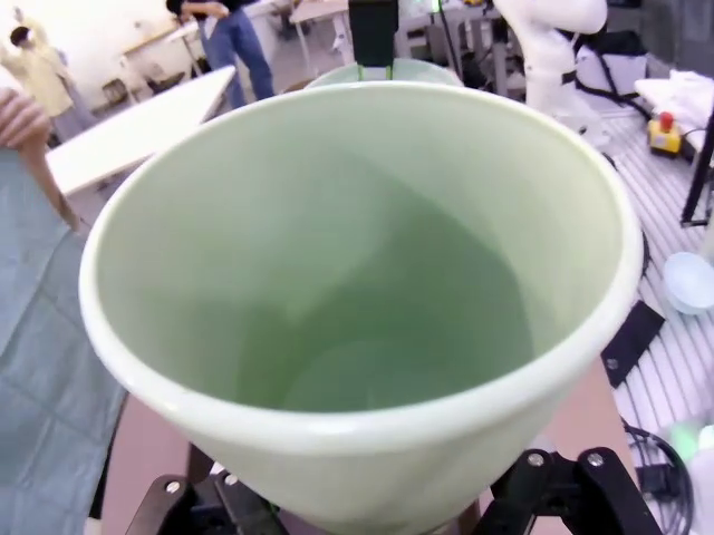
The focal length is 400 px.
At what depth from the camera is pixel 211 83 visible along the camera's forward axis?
1.28m

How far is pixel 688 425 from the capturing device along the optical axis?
39.3 cm

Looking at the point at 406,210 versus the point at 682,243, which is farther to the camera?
the point at 682,243

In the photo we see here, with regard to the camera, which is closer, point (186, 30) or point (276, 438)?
point (276, 438)

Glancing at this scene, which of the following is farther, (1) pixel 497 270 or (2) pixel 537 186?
(1) pixel 497 270

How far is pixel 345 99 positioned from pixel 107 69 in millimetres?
4993

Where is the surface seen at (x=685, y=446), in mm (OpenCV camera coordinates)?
(438, 230, 374)

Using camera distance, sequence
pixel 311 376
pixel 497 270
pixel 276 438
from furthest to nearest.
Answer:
1. pixel 311 376
2. pixel 497 270
3. pixel 276 438

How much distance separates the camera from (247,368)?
0.390 feet

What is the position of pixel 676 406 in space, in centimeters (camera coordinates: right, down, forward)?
(45.2, 18.7, 42.2)

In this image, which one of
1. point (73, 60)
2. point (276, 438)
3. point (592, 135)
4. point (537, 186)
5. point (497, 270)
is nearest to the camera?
point (276, 438)

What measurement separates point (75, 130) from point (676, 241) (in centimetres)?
373.5

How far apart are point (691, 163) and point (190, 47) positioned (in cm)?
392.3

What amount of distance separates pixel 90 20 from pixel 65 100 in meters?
1.56

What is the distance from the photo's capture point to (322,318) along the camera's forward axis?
0.457 ft

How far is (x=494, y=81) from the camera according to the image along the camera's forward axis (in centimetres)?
231.8

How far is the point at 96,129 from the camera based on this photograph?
4.584 feet

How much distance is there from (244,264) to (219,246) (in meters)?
0.01

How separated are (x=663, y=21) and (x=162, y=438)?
442.9 cm

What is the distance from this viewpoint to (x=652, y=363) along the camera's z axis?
1.559 ft

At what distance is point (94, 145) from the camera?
126.0 cm

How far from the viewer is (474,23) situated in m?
2.29

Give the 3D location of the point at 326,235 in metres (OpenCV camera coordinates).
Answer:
(-0.009, -0.012, 0.125)
